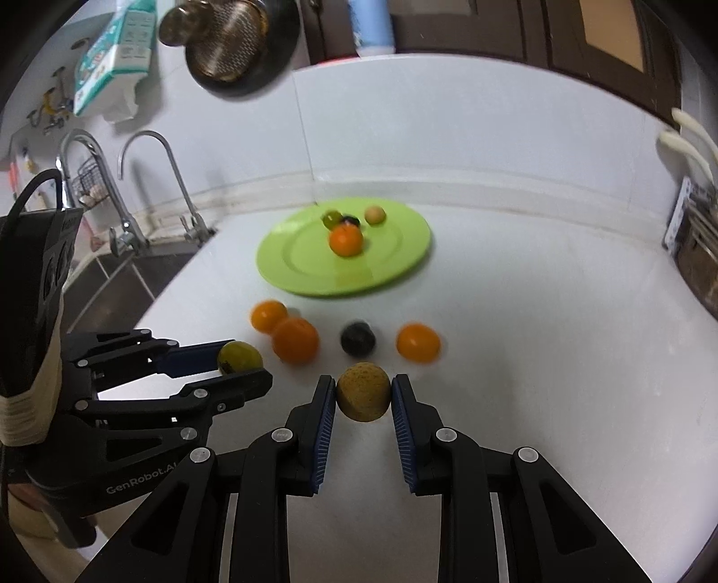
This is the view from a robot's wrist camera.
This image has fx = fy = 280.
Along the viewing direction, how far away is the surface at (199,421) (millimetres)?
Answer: Approximately 93 millimetres.
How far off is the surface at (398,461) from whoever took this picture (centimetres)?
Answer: The camera is 16.2 centimetres from the surface at (398,461).
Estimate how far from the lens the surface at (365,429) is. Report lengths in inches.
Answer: Estimated at 7.2 inches.
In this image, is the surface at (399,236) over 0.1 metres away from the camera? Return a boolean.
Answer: true
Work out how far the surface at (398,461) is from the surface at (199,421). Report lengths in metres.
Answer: 0.127 metres
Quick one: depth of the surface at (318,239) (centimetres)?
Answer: It's 35.9 centimetres away.
